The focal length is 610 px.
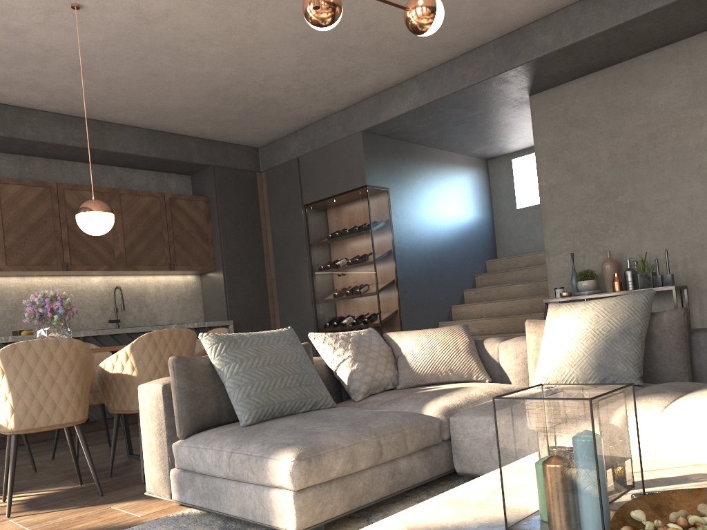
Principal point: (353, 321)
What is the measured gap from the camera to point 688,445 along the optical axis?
1.94m

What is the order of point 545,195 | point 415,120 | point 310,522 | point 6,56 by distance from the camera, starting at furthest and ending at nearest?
point 415,120 > point 545,195 > point 6,56 > point 310,522

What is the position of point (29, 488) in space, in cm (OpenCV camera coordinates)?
(-186, 96, 350)

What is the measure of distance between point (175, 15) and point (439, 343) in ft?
9.85

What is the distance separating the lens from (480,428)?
8.19ft

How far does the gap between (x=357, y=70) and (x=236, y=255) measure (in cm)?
261

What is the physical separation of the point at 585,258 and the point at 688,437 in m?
3.80

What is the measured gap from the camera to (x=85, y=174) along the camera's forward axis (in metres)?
6.45

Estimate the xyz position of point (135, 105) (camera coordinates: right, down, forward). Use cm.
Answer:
(-209, -206, 584)

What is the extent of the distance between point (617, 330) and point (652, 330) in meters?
0.18

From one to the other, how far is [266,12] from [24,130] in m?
2.73

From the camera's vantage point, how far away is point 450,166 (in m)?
7.40

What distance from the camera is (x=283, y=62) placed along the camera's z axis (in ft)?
17.1

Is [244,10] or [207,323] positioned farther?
[207,323]

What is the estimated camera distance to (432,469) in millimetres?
2566

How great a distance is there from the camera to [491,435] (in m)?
2.46

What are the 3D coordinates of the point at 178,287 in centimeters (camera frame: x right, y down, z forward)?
(-205, -39, 713)

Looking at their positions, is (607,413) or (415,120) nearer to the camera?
(607,413)

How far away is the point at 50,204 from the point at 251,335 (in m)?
4.07

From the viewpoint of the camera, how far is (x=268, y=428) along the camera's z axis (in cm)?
241

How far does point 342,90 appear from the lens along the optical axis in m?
5.96

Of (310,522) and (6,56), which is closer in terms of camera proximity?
(310,522)

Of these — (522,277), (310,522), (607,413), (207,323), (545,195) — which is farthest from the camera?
(522,277)
